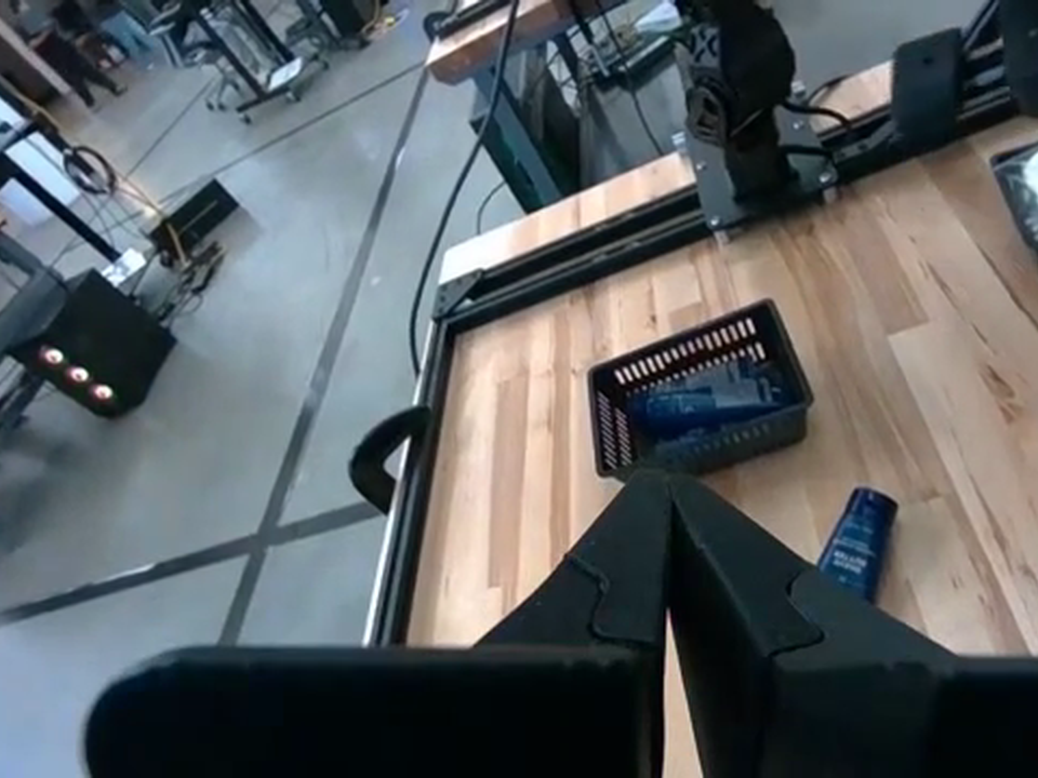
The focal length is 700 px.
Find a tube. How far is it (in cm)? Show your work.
Location: (855, 537)
Endpoints: (834, 526), (886, 552)
Apparent size = √((886 - 834)² + (552 - 526)²) = 58 px
Actual size ≈ 3.3 cm
Depth = focal length · actual size / apparent size = 700 · 3.3 / 58 = 39.8 cm
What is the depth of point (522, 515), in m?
0.578
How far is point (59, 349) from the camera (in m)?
3.022
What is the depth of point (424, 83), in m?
4.604
